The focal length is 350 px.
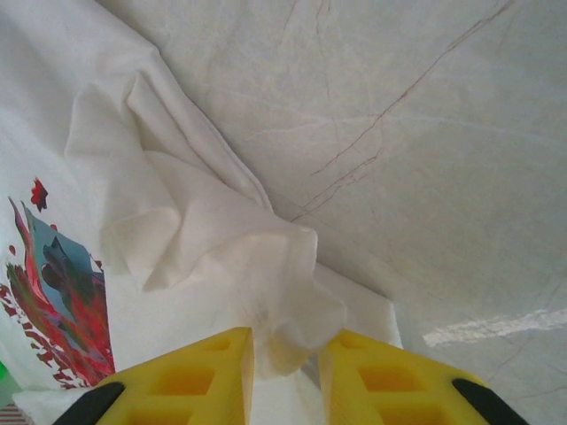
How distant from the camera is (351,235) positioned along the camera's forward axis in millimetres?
105

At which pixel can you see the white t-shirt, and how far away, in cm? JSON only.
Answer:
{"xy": [283, 292], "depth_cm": 9.2}

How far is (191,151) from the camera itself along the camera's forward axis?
11.6cm

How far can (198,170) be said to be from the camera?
114 mm

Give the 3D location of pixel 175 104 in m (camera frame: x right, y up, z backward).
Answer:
(-0.034, 0.035, -0.113)

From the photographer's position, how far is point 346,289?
107 mm

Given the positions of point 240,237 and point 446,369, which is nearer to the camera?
point 446,369

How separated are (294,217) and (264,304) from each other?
0.031m

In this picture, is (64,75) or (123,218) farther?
(64,75)

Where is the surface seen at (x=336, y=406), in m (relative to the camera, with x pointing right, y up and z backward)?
(0.011, -0.037, -0.066)

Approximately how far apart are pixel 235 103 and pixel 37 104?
0.097 m

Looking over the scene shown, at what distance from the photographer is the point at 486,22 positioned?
0.069 m

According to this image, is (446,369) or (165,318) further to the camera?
(165,318)

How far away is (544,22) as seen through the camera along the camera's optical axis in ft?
0.212

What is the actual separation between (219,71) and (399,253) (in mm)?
77

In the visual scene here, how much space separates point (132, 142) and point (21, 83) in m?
0.079

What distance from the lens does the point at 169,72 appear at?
0.378 feet

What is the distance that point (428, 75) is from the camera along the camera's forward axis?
0.078 metres
